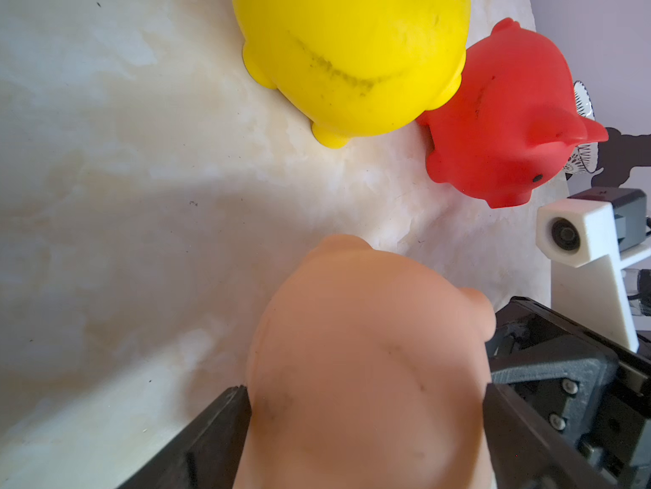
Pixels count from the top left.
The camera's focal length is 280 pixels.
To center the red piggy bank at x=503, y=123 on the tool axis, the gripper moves 9 cm right and 7 cm up.
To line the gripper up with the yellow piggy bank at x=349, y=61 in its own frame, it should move 1 cm left and 10 cm up.
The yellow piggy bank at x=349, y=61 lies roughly 12 cm from the fingertips.
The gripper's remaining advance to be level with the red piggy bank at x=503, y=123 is 14 cm.
